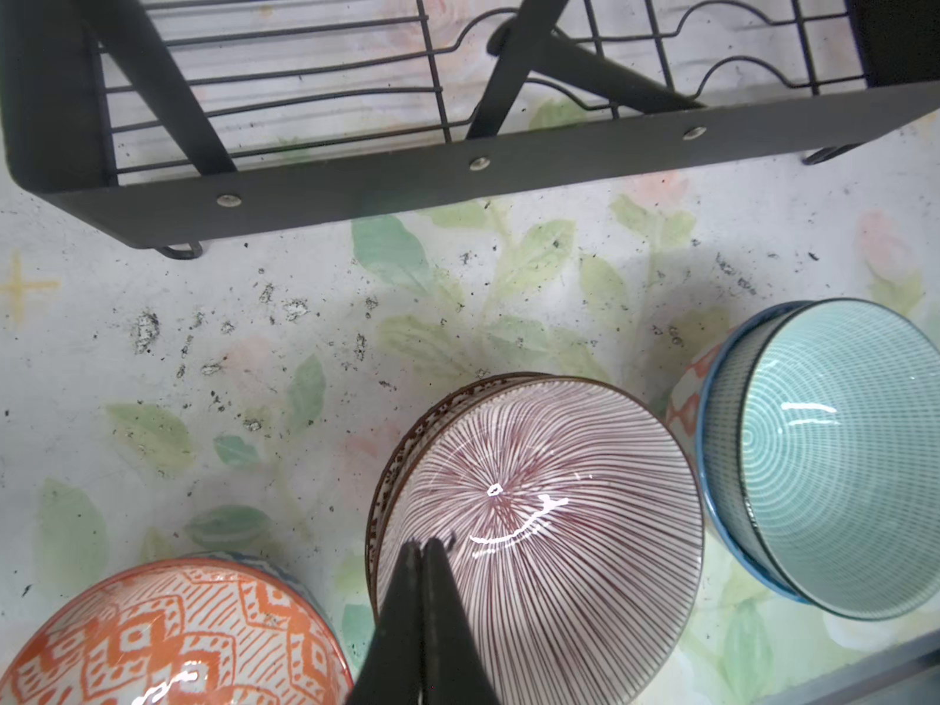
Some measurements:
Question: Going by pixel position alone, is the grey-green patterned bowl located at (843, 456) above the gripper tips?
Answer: Yes.

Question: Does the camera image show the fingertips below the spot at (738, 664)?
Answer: No.

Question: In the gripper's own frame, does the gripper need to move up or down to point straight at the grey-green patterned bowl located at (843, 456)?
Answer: Down.

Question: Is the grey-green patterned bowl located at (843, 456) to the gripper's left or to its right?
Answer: Right.

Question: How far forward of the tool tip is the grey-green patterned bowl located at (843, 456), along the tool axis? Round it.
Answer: About 8 cm.

